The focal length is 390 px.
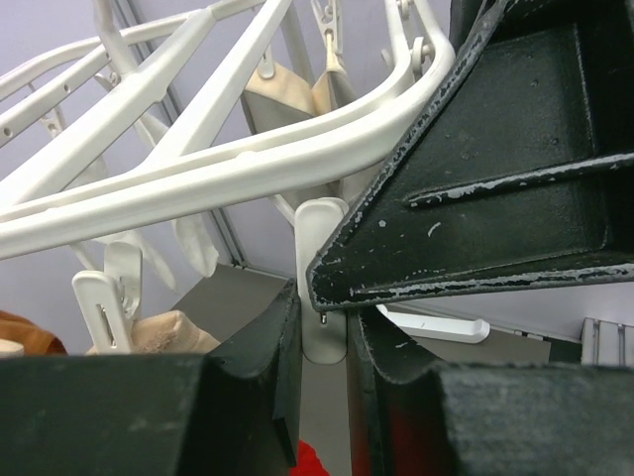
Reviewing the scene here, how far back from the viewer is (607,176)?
8.0 cm

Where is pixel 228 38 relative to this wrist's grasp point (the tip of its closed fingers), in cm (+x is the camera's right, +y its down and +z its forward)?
(-15.1, -34.0, 46.6)

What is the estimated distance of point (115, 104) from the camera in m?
0.23

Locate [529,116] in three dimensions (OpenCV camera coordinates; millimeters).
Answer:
(45, -27, 84)

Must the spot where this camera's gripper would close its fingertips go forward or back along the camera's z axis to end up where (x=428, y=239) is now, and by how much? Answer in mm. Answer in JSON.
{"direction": "back", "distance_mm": 58}

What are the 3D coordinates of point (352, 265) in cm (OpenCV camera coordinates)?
(0.7, 0.7, 9.7)

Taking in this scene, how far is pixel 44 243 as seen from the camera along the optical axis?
0.426ft

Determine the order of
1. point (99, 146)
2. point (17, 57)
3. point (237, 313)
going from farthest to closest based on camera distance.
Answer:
point (237, 313) → point (17, 57) → point (99, 146)

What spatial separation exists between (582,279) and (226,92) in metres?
0.17

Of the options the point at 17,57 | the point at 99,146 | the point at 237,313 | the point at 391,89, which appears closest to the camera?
the point at 391,89

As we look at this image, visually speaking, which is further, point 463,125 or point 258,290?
point 258,290

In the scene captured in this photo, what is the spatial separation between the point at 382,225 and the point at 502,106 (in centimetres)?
3.7

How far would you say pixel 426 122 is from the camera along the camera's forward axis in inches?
3.51

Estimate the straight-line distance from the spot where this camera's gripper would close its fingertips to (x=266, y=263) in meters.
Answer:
0.78

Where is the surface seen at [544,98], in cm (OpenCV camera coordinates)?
(4.8, -3.0, 8.3)

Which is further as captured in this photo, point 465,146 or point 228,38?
point 228,38

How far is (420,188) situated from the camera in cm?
9.1

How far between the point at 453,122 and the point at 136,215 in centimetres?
9.8

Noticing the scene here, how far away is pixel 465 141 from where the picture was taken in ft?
0.29

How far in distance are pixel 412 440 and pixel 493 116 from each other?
7.8 cm

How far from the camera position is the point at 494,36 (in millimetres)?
84

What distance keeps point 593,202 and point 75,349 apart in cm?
80.4

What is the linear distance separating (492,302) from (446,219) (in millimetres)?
614

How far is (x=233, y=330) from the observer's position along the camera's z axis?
74.4 cm

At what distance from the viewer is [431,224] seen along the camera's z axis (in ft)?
0.30

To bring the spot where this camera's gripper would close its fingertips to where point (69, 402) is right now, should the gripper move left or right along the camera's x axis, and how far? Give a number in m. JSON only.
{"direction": "left", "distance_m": 0.022}

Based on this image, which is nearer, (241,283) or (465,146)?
(465,146)
